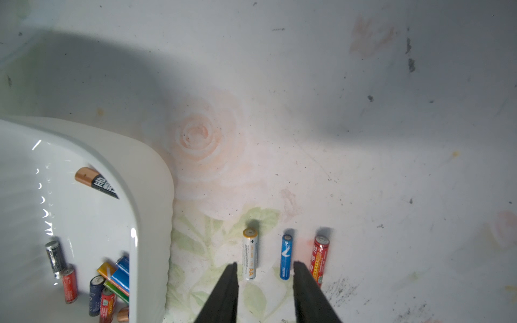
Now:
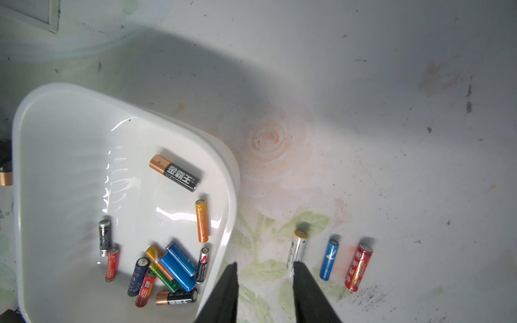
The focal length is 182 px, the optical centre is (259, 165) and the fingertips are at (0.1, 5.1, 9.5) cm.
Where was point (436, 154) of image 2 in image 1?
[383, 125]
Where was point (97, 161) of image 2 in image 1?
[26, 182]
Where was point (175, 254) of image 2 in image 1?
[126, 269]
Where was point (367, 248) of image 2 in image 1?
[324, 240]
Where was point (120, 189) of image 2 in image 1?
[60, 208]
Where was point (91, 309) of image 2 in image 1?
out of view
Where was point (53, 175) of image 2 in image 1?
out of view
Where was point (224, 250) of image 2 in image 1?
[148, 261]
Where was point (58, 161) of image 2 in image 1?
out of view
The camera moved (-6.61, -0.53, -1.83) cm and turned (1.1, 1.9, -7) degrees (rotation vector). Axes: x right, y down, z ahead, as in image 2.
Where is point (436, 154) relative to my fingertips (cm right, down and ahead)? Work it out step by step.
Same point in image 1: (383, 125)
Lens distortion: small
Without the rotation = (383, 125) rotated by (-1.1, -1.9, 7) degrees = (378, 144)
Parallax in x = 378 − 436 = -58 px
Pixels from centre = 378 − 259 = 119 px
Depth = (focal length × move right − pixels from centre × move ahead) ÷ parallax = (182 × (-6.61) − 119 × (-1.83)) ÷ (-58) = (-1203.02 − (-217.77)) ÷ (-58) = -985.25 ÷ (-58) = 17.0 cm
Right of the camera = (x − centre x) × depth ÷ focal length = (436 − 259) × 17.0 ÷ 182 = 16.5 cm
Down from the camera = (y − centre y) × depth ÷ focal length = (154 − 165) × 17.0 ÷ 182 = -1.0 cm
From the fingertips = (right, down, depth) − fingertips = (16.5, -1.0, 17.0) − (0.1, 5.1, 9.5) = (16.4, -6.1, 7.5) cm
Between the fingers? no
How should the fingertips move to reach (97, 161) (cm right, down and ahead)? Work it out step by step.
Same point in image 1: (26, 182)
Lens distortion: small
Without the rotation = (26, 182) rotated by (-1.1, -1.9, 7) degrees = (9, 156)
Parallax in x = 9 − 97 = -88 px
Pixels from centre = 9 − 259 = -250 px
Depth = (focal length × move right − pixels from centre × move ahead) ÷ parallax = (182 × (-6.61) − (-250) × (-1.83)) ÷ (-88) = (-1203.02 − 457.5) ÷ (-88) = -1660.52 ÷ (-88) = 18.9 cm
Right of the camera ≈ -17.0 cm
Down from the camera ≈ -0.4 cm
From the fingertips = (right, down, depth) − fingertips = (-17.0, -0.4, 18.9) − (0.1, 5.1, 9.5) = (-17.1, -5.5, 9.4) cm
Between the fingers? no
